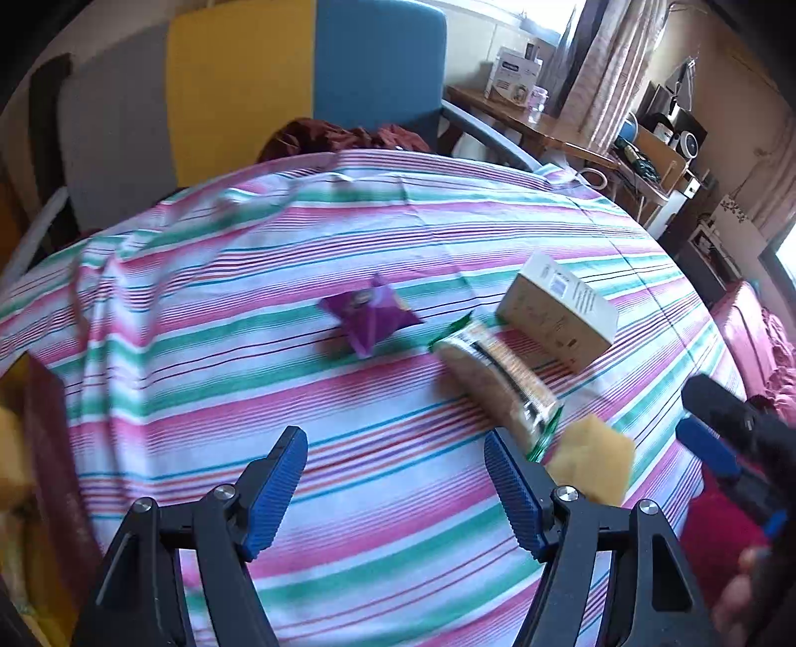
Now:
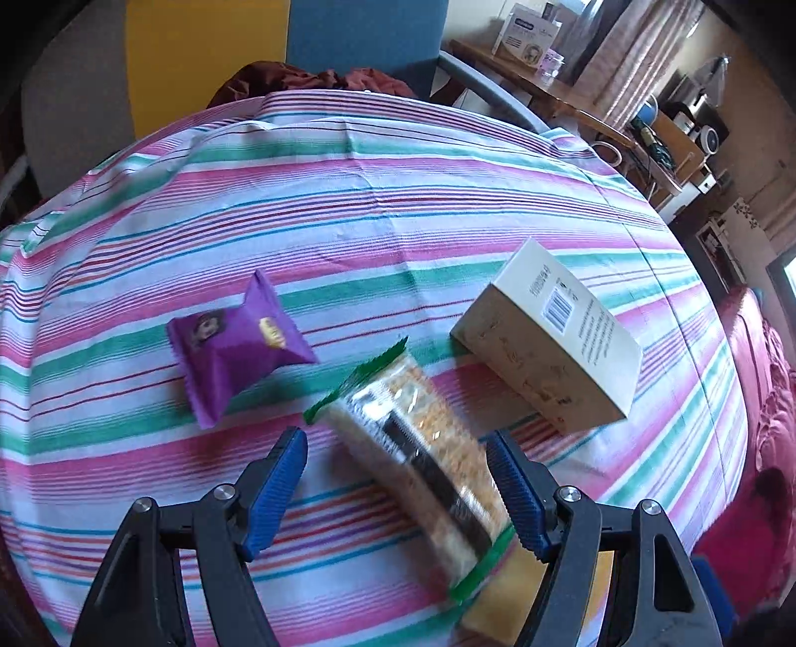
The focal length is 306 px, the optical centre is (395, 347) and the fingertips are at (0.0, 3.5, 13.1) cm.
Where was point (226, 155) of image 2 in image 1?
[321, 197]
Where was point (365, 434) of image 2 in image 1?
[465, 351]
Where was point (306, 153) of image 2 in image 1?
[377, 199]
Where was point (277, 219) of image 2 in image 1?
[370, 244]
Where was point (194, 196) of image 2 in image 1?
[303, 225]
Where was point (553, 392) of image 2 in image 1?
[564, 339]
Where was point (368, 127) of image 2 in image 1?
[415, 180]
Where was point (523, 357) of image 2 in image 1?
[541, 317]
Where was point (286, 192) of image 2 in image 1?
[371, 226]
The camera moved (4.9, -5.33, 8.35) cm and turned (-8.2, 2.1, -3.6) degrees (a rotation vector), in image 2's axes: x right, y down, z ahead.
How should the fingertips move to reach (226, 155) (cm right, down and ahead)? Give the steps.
Same point in image 1: (321, 197)
Lens distortion: too large to triangulate
Depth ≈ 16.3 cm
Right of the camera ≈ -12.2 cm
Down from the camera ≈ -13.9 cm
Offset = (right, down, depth) − fingertips = (-12.2, -13.9, 16.3) − (0.0, 3.5, 13.1) = (-12.2, -17.4, 3.2) cm
Between the fingers? no
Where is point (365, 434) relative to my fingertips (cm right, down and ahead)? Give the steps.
Same point in image 1: (465, 351)
Lens distortion: small
With the camera's turn undone = (465, 351) rotated by (8.2, -2.1, 3.6) degrees = (455, 311)
Disparity in y = 311 − 434 = -123 px
Pixels from centre = 311 − 347 = -36 px
Depth = (focal length × move down − pixels from centre × move ahead) / disparity = (306 × (-5.33) − (-36) × 8.35) / (-123) = (-1630.98 − (-300.6)) / (-123) = -1330.38 / (-123) = 10.8 cm
Right of the camera = (x − centre x) × depth / focal length = (365 − 395) × 10.8 / 306 = -1.1 cm
Down from the camera = (y − centre y) × depth / focal length = (434 − 347) × 10.8 / 306 = 3.1 cm
Offset = (right, down, depth) − fingertips = (-1.1, 3.1, 10.8) − (0.0, 3.5, 13.1) = (-1.1, -0.4, -2.3) cm
Between the fingers? yes
